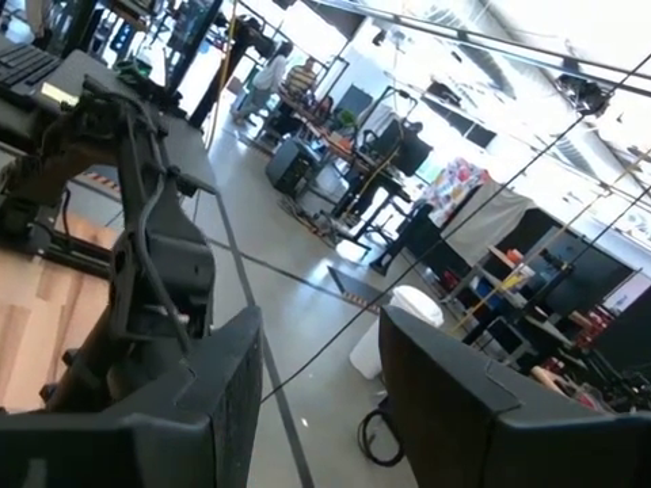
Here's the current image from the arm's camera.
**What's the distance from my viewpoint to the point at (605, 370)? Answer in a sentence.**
The estimated depth of the point at (605, 370) from the camera is 2.63 m.

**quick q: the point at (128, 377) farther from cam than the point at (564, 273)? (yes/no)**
No

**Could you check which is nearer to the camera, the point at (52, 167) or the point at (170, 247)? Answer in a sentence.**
Of the point at (170, 247) and the point at (52, 167), the one nearer the lens is the point at (170, 247).

